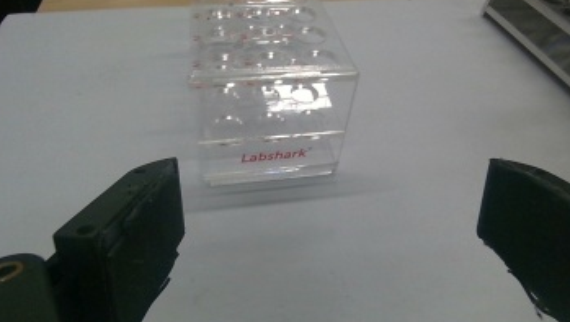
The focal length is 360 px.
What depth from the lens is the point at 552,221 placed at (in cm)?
7.6

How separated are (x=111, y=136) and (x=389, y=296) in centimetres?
19.3

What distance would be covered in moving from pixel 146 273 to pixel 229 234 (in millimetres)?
113

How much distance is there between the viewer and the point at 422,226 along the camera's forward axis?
0.645ft

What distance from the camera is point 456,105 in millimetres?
273

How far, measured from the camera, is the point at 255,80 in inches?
6.35

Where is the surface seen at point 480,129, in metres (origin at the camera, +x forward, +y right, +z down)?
(0.255, 0.143, -0.023)

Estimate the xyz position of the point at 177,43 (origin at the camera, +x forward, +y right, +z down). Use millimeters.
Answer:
(313, -93, -102)

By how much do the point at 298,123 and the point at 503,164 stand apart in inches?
4.36

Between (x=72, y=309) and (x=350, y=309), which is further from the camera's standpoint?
(x=350, y=309)

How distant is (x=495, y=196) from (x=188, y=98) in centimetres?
21.8

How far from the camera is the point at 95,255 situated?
62 millimetres

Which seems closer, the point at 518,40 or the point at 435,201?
the point at 435,201

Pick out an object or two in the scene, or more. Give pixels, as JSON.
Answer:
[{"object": "clear rack", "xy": [271, 79]}]

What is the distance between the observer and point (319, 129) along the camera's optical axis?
192mm

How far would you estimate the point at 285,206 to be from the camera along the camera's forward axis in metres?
0.20

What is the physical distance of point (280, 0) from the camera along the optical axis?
0.730ft

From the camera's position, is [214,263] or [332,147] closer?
[214,263]
